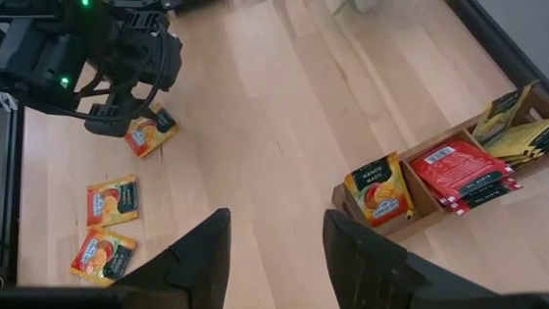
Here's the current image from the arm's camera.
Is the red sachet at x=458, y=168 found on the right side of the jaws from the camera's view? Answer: yes
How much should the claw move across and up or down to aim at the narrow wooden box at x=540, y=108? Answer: 305 millimetres right; 2 millimetres up
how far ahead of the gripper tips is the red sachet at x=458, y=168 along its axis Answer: approximately 215 millimetres
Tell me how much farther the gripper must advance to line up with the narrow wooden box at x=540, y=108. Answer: approximately 252 millimetres
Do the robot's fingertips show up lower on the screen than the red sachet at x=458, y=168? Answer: yes
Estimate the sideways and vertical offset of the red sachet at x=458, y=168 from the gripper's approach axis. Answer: 206 millimetres right; 54 millimetres down
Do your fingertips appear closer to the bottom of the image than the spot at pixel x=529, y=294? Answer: no
